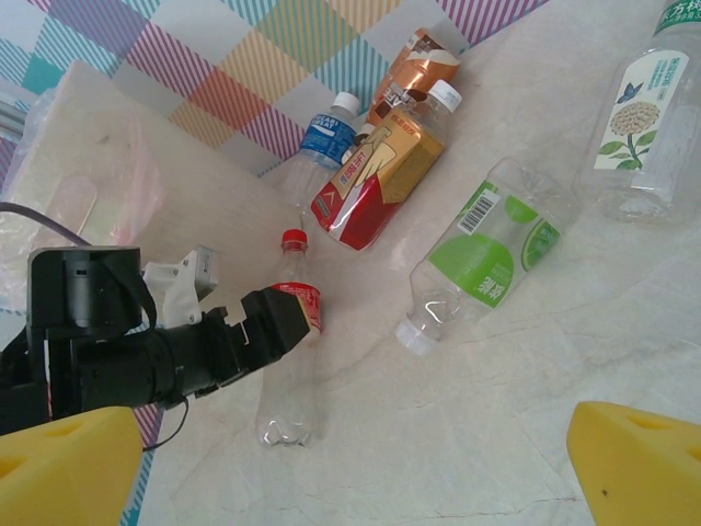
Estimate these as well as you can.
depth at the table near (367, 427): 388mm
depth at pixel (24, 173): 354mm
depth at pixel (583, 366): 278mm
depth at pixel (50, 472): 67mm
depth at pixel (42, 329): 258mm
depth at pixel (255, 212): 519mm
